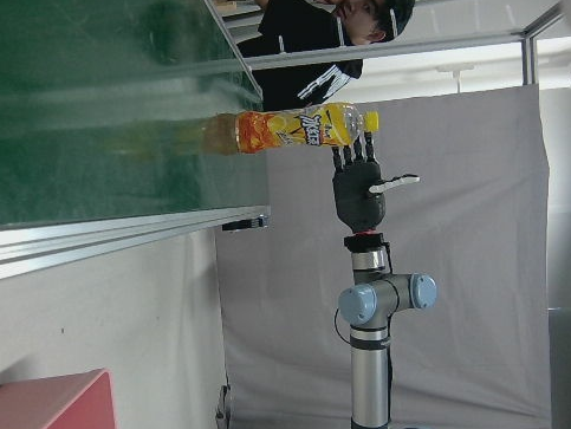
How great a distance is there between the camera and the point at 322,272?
1582mm

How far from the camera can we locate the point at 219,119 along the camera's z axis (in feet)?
2.32

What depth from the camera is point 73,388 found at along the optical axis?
1.573 ft

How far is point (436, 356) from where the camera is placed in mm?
1568

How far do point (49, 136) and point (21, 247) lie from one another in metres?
0.06

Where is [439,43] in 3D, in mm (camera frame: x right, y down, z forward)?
(419, -468, 1530)

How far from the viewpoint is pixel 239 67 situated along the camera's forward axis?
36.70 inches

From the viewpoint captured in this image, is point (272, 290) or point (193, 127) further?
point (272, 290)

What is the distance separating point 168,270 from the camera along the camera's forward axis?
1.10 m

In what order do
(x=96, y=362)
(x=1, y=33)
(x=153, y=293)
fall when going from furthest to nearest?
(x=153, y=293) > (x=96, y=362) > (x=1, y=33)

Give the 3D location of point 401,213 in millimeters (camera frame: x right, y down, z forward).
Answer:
(327, -3, 1564)

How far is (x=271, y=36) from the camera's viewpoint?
1.64 metres

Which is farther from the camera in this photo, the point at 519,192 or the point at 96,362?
the point at 519,192

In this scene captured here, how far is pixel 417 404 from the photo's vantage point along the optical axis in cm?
157.4

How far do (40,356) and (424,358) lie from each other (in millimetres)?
1213

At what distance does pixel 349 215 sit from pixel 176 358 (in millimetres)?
486

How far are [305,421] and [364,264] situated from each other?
0.65m

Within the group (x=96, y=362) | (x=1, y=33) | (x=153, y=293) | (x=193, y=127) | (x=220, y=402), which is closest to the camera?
(x=1, y=33)

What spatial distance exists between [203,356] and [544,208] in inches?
39.50

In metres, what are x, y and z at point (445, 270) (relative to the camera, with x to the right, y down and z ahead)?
(0.449, 0.157, 1.560)

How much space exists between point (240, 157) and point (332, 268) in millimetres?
779

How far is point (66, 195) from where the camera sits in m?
0.25
